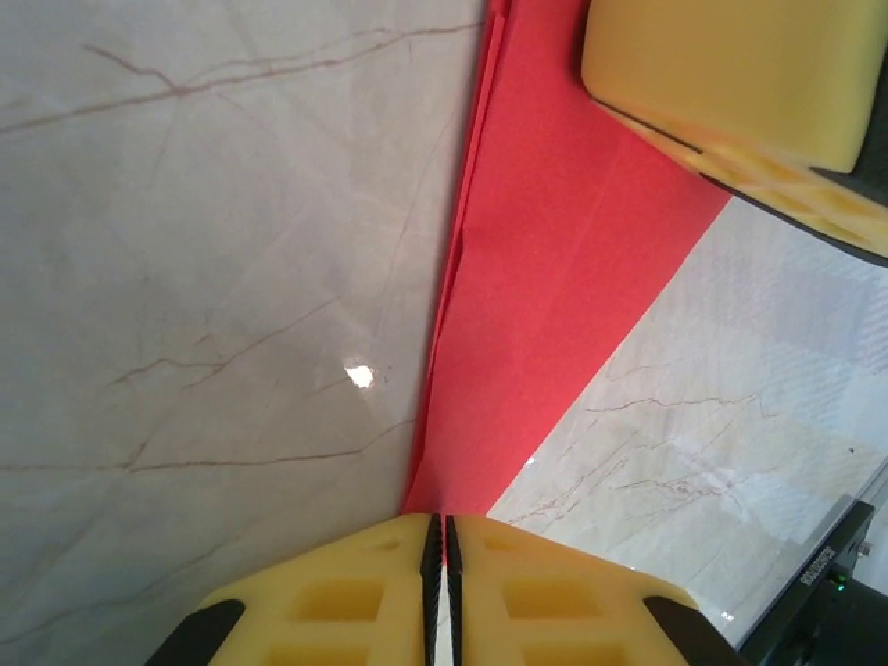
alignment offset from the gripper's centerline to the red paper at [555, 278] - Right: 2 centimetres and up: 4 centimetres
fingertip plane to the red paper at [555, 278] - 2 centimetres
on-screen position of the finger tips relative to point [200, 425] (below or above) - Below
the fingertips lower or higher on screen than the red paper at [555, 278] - Lower
